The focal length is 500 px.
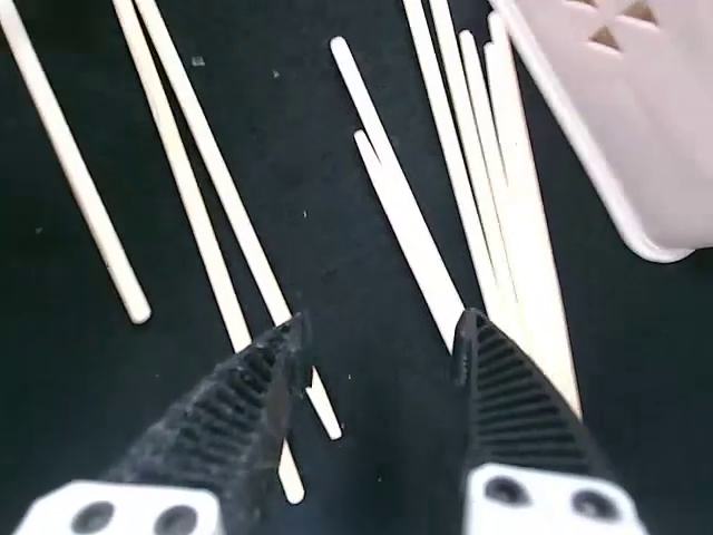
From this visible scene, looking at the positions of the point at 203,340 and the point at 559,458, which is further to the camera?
the point at 203,340

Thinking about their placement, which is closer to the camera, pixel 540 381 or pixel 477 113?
pixel 540 381

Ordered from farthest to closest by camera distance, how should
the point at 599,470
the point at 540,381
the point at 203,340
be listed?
1. the point at 203,340
2. the point at 540,381
3. the point at 599,470

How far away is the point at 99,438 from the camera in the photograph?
0.521ft

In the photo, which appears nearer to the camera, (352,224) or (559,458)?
(559,458)

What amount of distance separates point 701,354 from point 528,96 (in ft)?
0.39

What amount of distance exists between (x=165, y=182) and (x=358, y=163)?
0.07 m

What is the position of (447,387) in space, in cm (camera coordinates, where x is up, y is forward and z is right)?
(-4.4, 17.8, 3.4)

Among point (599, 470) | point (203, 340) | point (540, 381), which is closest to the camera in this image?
point (599, 470)

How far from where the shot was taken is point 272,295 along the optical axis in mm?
171

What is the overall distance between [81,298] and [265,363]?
83 millimetres

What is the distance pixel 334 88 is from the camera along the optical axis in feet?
0.59

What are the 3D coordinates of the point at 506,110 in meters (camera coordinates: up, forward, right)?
(0.056, 0.189, 0.058)

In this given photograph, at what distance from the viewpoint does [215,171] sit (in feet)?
0.56

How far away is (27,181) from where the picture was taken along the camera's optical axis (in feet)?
0.53

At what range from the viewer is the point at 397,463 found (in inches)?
6.84

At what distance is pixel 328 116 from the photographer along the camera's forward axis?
7.01 inches

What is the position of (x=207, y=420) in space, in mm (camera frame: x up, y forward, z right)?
(-30, 95, -27)

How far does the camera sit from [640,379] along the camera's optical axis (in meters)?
0.19

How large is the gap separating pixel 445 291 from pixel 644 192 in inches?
3.29

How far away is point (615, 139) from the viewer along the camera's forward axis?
7.34 inches

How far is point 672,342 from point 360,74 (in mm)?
155

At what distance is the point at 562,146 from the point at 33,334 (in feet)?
0.64
